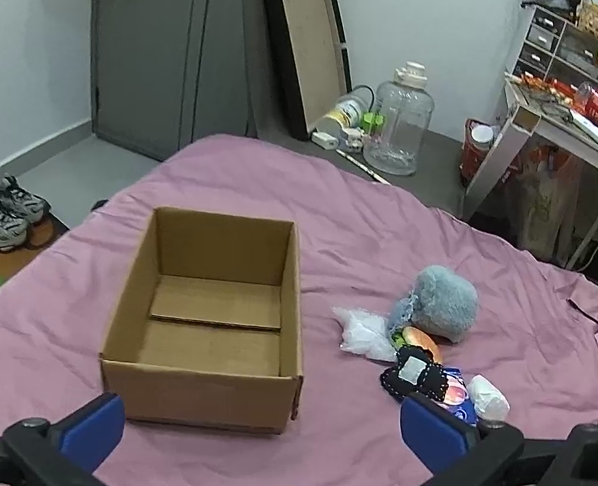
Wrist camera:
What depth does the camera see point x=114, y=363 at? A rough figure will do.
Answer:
29 cm
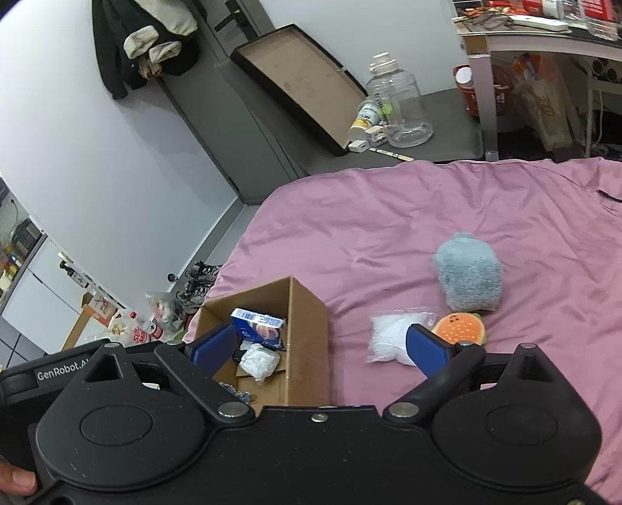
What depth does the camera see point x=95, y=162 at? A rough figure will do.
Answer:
98 cm
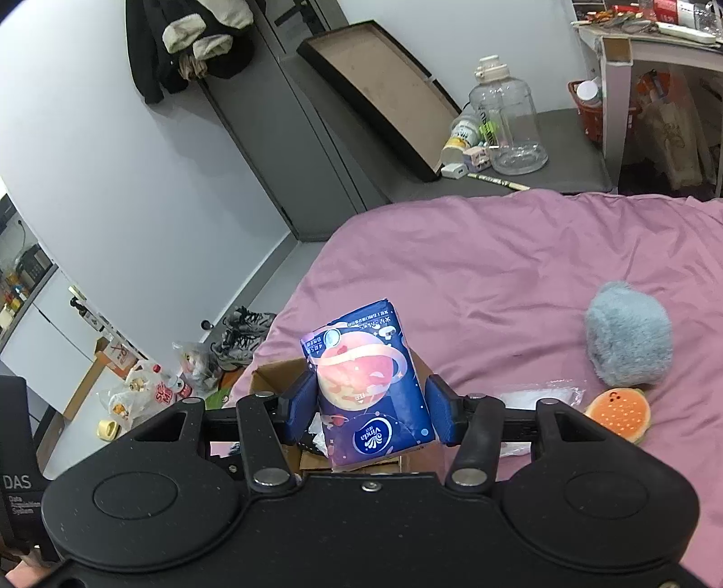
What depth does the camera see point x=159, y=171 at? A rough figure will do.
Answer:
107 cm
